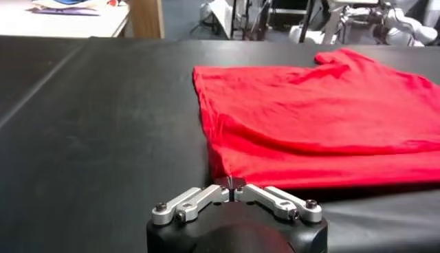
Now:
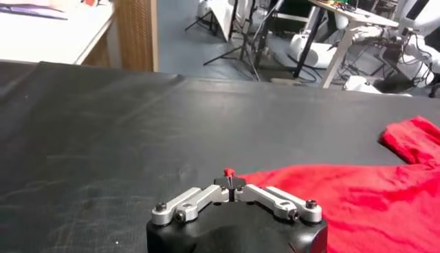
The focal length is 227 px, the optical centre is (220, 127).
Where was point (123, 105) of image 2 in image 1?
[144, 53]
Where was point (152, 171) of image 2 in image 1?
[164, 76]
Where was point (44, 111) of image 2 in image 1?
[100, 56]
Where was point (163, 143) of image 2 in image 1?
[169, 67]
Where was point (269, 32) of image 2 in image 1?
[269, 27]
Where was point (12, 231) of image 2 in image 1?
[100, 93]
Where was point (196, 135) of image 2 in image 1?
[189, 64]
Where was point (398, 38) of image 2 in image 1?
[378, 13]
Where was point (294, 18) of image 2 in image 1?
[293, 12]
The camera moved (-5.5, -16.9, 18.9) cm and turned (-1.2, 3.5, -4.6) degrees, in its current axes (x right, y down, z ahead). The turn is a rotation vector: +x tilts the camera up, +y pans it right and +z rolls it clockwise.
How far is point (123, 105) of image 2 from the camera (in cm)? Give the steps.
In image 1: (144, 53)
Lens distortion: small
With the camera's turn undone = (144, 53) rotated by (1.2, -3.5, 4.6) degrees = (134, 39)
Shift in y = 39 - 105 = -66 px
Pixels from centre = 39 - 127 = -88 px
Depth = (focal length * move down - pixels from centre * move ahead) / shift = (227 * (-16.9) - (-88) * 18.9) / (-66) = (-3836.3 - (-1663.2)) / (-66) = -2173.1 / (-66) = 32.9 cm
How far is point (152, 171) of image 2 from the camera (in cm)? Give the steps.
In image 1: (164, 76)
Lens distortion: small
With the camera's turn undone = (164, 76) rotated by (1.2, -3.5, 4.6) degrees = (153, 65)
Shift in y = 65 - 171 = -106 px
Pixels from centre = 65 - 127 = -62 px
Depth = (focal length * move down - pixels from centre * move ahead) / shift = (227 * (-16.9) - (-62) * 18.9) / (-106) = (-3836.3 - (-1171.8)) / (-106) = -2664.5 / (-106) = 25.1 cm
